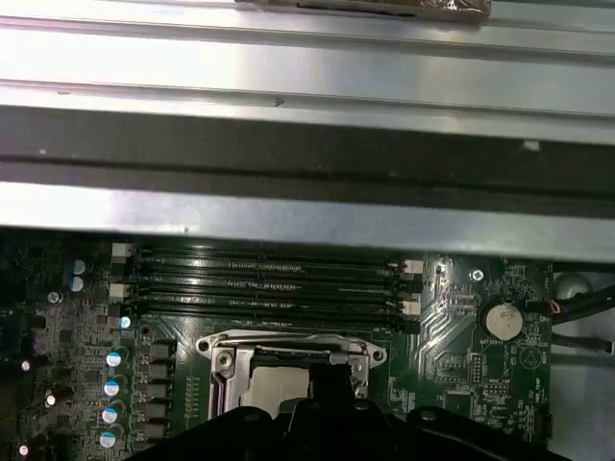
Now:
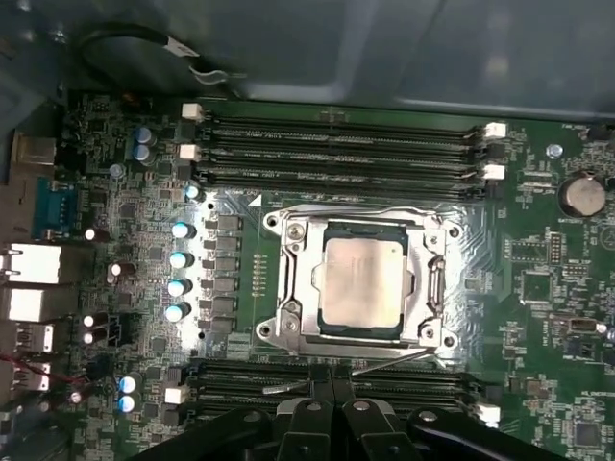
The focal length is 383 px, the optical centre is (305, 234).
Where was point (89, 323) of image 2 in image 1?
[25, 452]
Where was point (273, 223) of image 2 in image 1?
[204, 347]
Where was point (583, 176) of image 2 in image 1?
[501, 303]
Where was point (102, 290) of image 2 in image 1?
[41, 412]
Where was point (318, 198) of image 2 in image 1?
[248, 323]
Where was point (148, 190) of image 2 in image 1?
[85, 315]
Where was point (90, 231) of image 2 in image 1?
[26, 363]
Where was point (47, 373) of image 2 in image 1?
out of view
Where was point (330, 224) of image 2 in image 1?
[257, 351]
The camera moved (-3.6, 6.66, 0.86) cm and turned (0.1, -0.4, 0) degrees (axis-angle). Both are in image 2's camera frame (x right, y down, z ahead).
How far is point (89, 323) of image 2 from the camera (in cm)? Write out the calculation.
Match in image 1: (25, 452)
Lens distortion: small
Without the rotation = (25, 452) rotated by (-0.1, 0.4, 0) degrees = (29, 452)
Parallax in y = 452 - 323 = 129 px
Pixels from centre = 452 - 234 = 218 px
Depth = (focal length * move down - pixels from centre * move ahead) / parallax = (383 * 6.66 - 218 * 0.86) / 129 = (2550.78 - 187.48) / 129 = 2363.3 / 129 = 18.3 cm
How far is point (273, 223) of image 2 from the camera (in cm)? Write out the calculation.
Match in image 1: (204, 347)
Lens distortion: small
Without the rotation = (204, 347) rotated by (-0.1, 0.4, 0) degrees = (207, 348)
Parallax in y = 348 - 223 = 125 px
Pixels from centre = 348 - 234 = 114 px
Depth = (focal length * move down - pixels from centre * move ahead) / parallax = (383 * 6.66 - 114 * 0.86) / 125 = (2550.78 - 98.04) / 125 = 2452.74 / 125 = 19.6 cm
